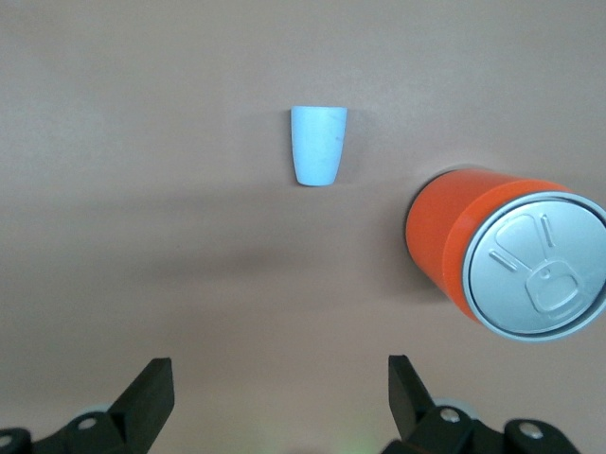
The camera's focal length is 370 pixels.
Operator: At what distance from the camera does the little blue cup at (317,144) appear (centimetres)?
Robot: 48 centimetres.
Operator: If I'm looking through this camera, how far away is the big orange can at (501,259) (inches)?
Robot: 15 inches.
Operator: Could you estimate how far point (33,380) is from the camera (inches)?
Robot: 25 inches.
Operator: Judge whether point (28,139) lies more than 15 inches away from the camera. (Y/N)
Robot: Y.
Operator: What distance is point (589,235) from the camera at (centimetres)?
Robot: 37 centimetres.
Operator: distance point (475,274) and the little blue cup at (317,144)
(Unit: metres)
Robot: 0.25 metres.
